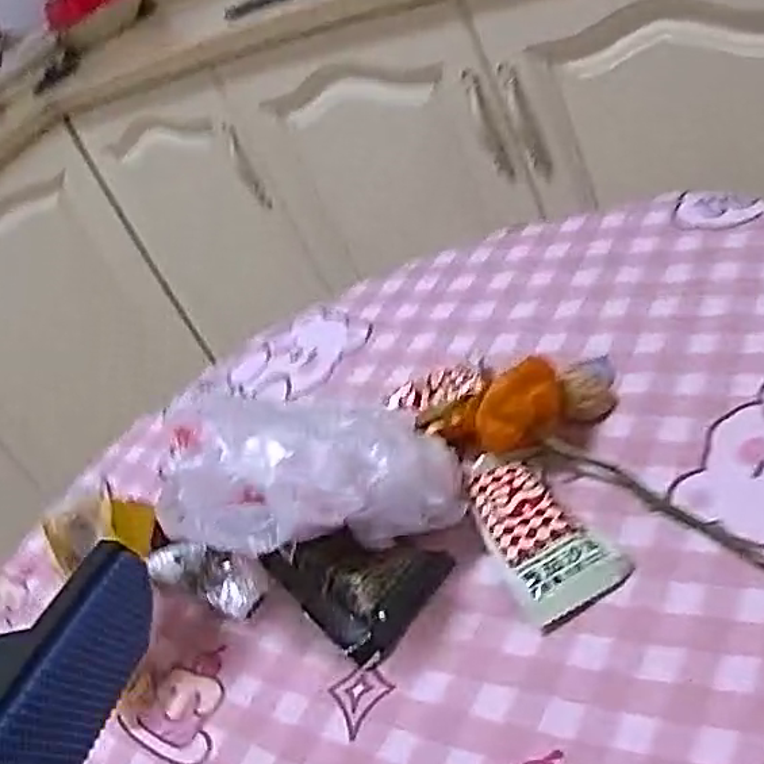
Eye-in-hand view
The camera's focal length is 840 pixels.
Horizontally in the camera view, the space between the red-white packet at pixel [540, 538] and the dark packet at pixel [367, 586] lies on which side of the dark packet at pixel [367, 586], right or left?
Right.

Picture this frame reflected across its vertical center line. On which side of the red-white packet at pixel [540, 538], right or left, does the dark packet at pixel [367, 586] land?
Right.

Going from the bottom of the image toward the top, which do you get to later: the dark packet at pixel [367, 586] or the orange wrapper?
The orange wrapper.

